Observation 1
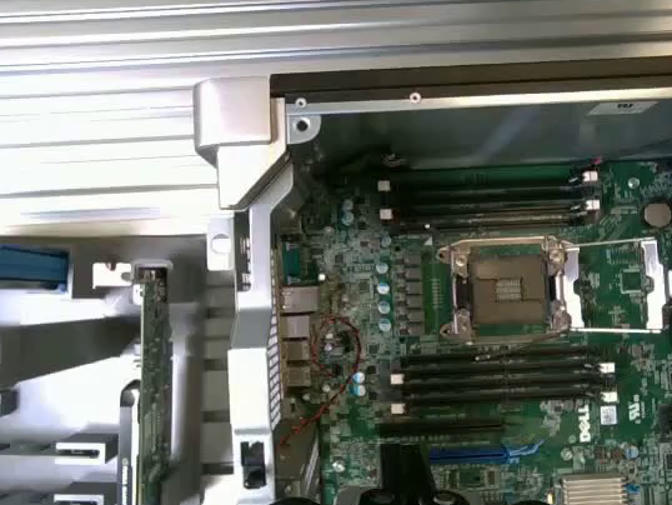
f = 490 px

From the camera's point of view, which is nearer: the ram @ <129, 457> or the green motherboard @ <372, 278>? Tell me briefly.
The ram.

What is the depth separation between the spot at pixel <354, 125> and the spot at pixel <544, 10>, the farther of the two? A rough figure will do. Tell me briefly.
Around 14cm deeper.

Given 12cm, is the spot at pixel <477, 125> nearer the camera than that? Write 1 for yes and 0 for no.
0

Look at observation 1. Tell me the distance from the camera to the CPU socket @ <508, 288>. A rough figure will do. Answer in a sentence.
It's 36cm away.

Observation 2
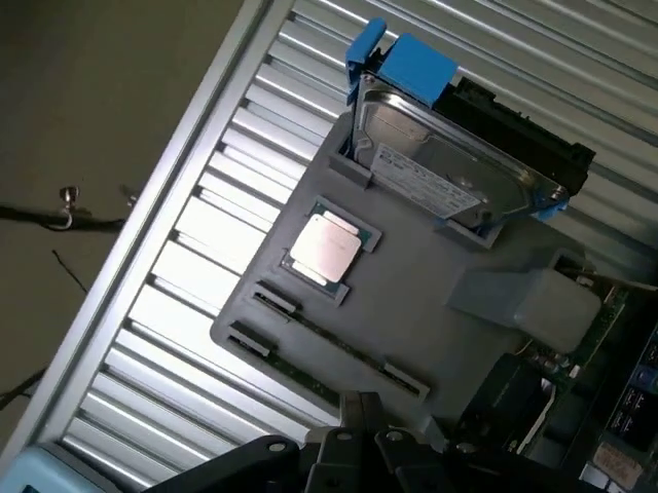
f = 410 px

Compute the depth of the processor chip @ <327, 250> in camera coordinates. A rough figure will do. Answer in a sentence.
I'd say 30cm.

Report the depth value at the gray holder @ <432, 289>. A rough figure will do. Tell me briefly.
Roughly 31cm from the viewpoint.

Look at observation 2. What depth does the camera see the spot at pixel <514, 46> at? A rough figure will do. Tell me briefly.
Depth: 32cm.

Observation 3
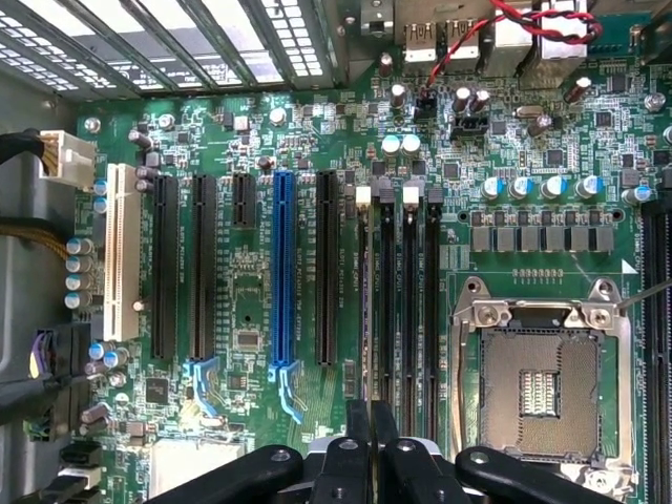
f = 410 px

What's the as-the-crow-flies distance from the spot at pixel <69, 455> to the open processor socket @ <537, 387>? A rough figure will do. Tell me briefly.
Straight line: 23cm.

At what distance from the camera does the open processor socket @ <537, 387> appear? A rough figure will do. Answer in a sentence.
That's 18cm.

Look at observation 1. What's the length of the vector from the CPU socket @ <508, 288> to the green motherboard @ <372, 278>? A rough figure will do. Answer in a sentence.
They're about 10cm apart.

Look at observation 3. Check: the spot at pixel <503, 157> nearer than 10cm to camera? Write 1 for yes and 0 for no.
0

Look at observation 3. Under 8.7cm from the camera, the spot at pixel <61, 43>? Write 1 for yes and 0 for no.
0

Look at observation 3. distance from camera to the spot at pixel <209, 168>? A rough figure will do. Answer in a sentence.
The spot at pixel <209, 168> sits about 21cm away.

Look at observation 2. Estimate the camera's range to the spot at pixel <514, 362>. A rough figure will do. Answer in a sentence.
It's roughly 26cm from the lens.

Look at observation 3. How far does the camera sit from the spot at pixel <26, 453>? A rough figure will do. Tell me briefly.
20cm or so.

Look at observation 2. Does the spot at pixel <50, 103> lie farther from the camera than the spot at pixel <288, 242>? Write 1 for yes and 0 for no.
1

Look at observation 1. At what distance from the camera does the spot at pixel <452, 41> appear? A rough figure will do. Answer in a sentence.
It's 39cm away.

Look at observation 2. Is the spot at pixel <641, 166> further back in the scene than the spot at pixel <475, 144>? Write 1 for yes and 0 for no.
1

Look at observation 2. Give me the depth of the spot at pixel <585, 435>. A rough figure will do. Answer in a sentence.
I'd estimate 29cm.

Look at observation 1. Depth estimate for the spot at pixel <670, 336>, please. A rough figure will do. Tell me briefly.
34cm.

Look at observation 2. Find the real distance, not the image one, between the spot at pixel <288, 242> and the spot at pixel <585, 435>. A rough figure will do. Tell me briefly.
~26cm

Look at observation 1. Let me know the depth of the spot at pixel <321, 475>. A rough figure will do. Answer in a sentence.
It's roughly 35cm from the lens.

